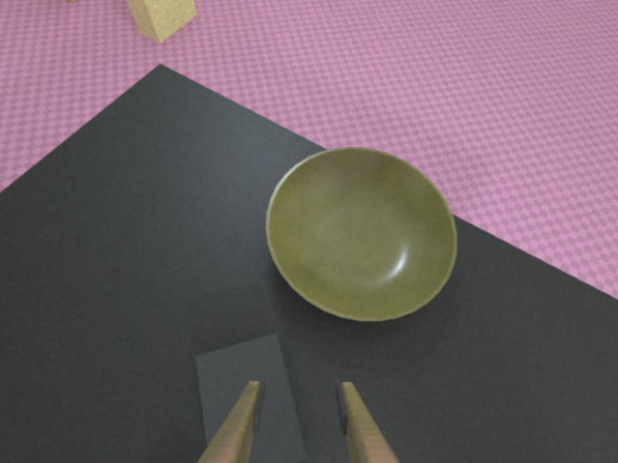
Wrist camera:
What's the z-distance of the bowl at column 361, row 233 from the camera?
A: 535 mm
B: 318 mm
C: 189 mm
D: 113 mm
B
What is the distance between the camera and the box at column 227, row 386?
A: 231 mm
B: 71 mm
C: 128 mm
A
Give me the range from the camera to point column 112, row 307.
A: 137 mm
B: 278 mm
B
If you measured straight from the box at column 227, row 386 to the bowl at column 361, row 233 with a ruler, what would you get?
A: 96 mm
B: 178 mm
B
